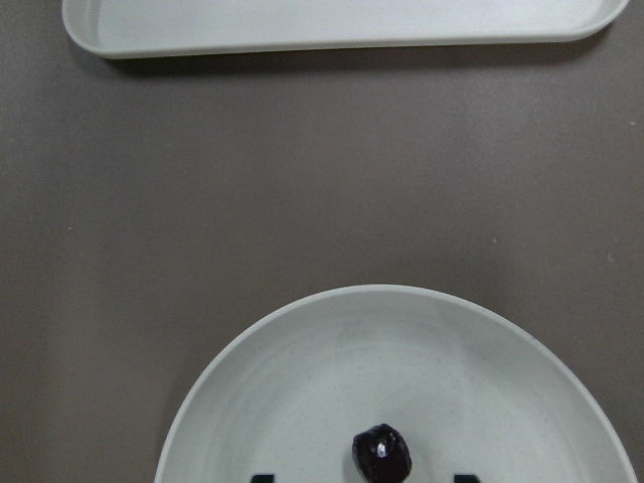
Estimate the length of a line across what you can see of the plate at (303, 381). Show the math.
Actual size ≈ 16.1 cm
Edge pixels: (194, 383), (582, 383)
Size in pixels = 582 - 194 = 388 px
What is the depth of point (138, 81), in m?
0.267
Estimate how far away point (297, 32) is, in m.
0.257
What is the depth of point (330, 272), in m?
0.234
